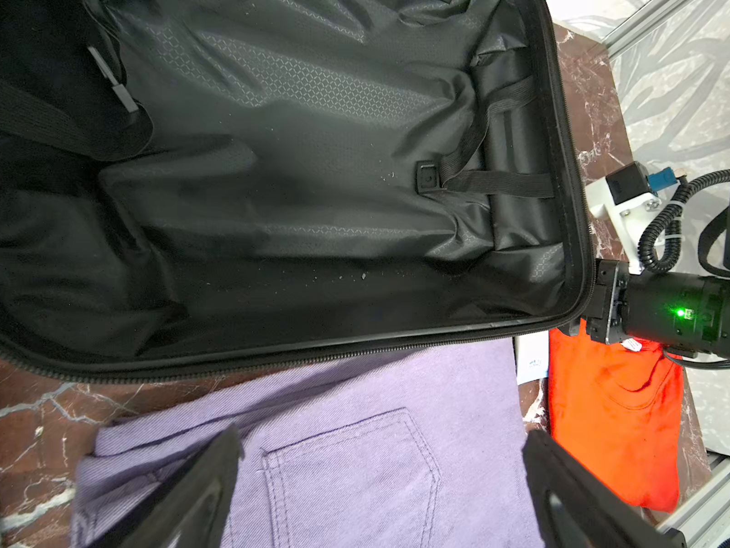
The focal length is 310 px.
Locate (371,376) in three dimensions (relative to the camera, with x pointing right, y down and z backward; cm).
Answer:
(0.6, 7.5, -24.3)

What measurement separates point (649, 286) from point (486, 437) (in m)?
0.184

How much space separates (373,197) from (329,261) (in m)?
0.071

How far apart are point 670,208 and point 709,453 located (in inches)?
22.36

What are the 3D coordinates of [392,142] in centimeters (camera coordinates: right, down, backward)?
(2.8, -12.2, -30.5)

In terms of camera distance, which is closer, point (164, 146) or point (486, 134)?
point (164, 146)

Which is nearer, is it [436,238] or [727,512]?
[436,238]

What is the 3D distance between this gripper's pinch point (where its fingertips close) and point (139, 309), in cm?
14.8

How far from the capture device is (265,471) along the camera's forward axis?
0.682 feet

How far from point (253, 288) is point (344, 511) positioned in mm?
165

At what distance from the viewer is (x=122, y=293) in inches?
6.51

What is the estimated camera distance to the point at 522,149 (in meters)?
0.286

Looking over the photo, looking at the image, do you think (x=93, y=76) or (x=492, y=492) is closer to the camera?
(x=93, y=76)

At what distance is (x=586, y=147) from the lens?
18.32 inches

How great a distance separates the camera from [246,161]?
252 mm

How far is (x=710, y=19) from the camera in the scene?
47.0cm

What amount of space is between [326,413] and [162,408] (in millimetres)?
109

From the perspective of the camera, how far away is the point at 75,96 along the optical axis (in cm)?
17.1

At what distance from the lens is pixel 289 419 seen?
216 mm

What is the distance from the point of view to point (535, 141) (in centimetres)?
28.2

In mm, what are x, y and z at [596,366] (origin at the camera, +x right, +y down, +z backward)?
(283, 105, -360)

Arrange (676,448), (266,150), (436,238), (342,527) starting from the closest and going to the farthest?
(342,527) < (266,150) < (436,238) < (676,448)

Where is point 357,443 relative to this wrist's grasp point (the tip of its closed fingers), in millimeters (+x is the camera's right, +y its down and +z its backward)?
(-10, 69, -139)

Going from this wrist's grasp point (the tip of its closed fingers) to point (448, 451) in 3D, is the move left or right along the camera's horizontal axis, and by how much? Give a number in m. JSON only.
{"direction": "right", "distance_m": 0.069}

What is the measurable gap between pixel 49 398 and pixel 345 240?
0.209 meters

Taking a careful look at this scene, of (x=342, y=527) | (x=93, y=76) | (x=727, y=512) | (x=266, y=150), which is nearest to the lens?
(x=93, y=76)

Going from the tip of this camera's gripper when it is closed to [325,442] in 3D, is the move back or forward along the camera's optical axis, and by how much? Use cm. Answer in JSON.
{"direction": "forward", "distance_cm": 13.0}
